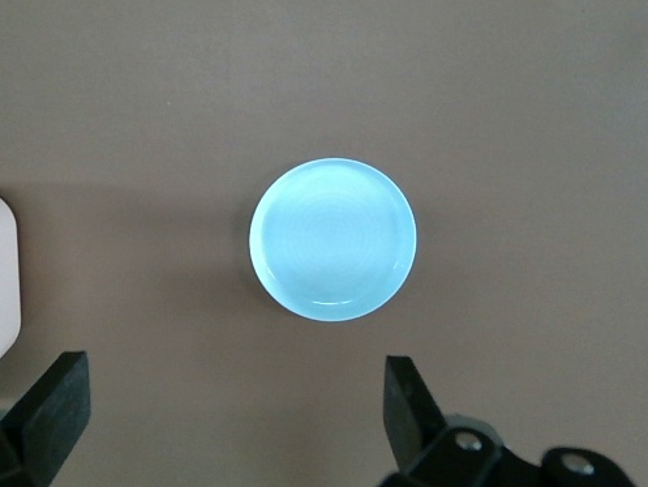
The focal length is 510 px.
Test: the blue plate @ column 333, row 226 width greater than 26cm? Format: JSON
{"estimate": false}
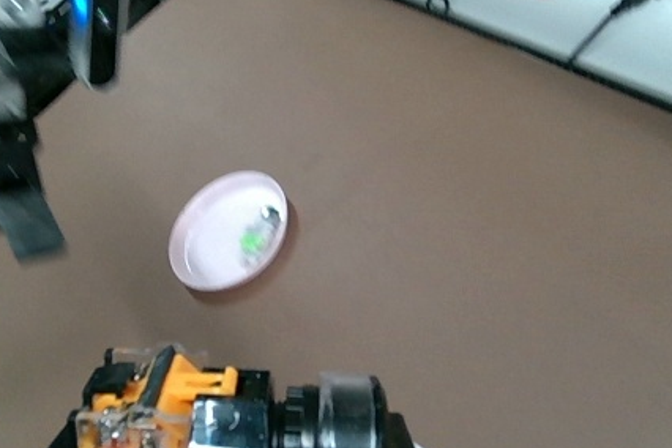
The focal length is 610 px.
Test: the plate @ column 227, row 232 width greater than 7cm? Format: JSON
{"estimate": true}
